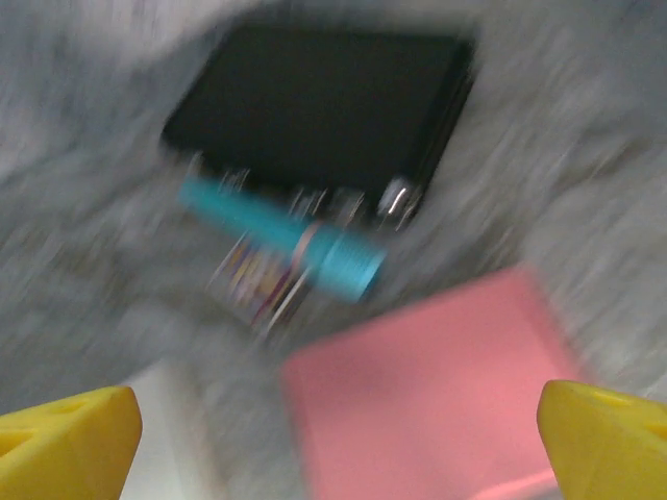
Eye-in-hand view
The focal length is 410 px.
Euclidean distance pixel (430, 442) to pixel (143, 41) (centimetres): 56.4
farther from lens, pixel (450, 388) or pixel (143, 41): pixel (143, 41)
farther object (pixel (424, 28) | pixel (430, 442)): pixel (424, 28)
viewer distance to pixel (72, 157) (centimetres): 56.9
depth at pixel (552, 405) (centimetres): 8.9
